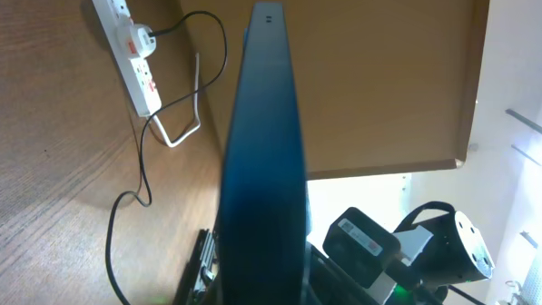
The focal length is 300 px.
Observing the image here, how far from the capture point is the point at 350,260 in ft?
0.651

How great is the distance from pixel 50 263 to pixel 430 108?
95.9 centimetres

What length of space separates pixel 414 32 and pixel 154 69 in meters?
0.672

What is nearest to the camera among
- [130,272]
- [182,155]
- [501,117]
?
[130,272]

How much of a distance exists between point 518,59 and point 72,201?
2968 mm

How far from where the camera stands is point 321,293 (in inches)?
2.98

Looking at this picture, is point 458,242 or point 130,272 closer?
point 458,242

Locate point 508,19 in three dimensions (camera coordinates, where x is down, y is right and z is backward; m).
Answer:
(-0.961, 1.717, -2.134)

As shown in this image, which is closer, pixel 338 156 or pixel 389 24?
pixel 389 24

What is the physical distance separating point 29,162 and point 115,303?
0.227m

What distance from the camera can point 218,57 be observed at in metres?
0.892

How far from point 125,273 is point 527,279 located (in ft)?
11.520

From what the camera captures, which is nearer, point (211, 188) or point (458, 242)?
point (458, 242)

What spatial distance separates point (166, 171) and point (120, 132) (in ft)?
0.524

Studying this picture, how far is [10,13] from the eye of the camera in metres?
0.313

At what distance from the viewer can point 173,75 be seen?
0.707m

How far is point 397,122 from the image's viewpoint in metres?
0.926

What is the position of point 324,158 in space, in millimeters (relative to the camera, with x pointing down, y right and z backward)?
(20, 184, -1019)

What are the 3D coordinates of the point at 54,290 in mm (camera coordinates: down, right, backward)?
(151, -237, -315)

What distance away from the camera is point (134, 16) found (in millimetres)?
565

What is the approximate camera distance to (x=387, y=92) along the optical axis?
882mm

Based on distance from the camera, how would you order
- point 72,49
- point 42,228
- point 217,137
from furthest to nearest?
point 217,137
point 72,49
point 42,228

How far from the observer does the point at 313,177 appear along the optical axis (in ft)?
3.462
